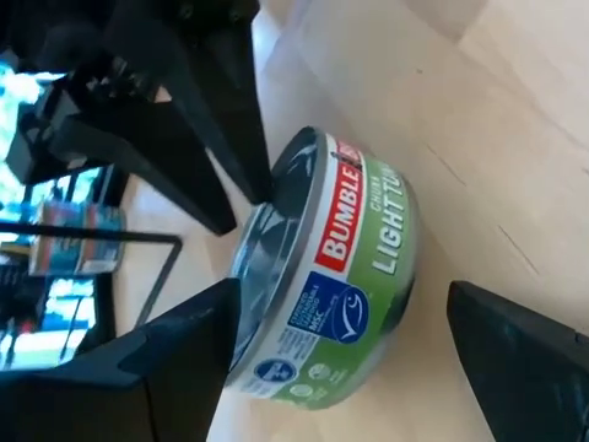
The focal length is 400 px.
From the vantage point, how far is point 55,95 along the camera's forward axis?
0.158 meters

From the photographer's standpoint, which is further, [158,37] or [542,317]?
[158,37]

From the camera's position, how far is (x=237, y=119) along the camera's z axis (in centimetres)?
14.7

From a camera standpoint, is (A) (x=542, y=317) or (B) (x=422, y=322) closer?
(A) (x=542, y=317)

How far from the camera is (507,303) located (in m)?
0.086

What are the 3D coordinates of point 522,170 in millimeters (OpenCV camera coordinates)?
(55, -12, 93)

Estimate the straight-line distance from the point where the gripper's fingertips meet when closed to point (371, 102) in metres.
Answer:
0.067

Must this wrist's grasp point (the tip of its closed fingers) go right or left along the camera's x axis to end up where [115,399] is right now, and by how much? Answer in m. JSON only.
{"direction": "left", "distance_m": 0.036}

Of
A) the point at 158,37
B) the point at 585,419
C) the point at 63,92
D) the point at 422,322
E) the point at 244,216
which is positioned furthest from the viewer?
the point at 244,216

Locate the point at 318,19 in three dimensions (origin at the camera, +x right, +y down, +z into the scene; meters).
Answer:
(0.010, -0.083, 0.163)

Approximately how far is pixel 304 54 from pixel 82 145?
0.329ft

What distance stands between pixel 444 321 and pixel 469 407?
0.073 ft

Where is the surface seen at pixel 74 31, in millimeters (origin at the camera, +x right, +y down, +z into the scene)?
(-81, -70, 150)

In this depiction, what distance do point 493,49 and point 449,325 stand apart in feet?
0.243

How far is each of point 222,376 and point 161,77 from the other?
104 millimetres

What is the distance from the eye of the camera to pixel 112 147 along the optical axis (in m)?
0.161

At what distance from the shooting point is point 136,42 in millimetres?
138

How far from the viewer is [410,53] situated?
0.123 m

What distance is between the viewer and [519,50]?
3.75 inches

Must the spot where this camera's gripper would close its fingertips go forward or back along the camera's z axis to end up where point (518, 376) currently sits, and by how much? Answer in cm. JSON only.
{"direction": "back", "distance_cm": 3.3}

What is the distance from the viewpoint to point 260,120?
154mm

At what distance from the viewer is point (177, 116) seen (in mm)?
178

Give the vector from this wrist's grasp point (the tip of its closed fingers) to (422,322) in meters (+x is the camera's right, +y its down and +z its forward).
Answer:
(0.022, 0.009, 0.005)

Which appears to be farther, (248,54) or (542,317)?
(248,54)

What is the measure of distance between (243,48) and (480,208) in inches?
4.28

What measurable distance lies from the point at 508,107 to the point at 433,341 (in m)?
0.065

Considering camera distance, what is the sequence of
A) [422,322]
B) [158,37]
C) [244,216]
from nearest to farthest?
1. [422,322]
2. [158,37]
3. [244,216]
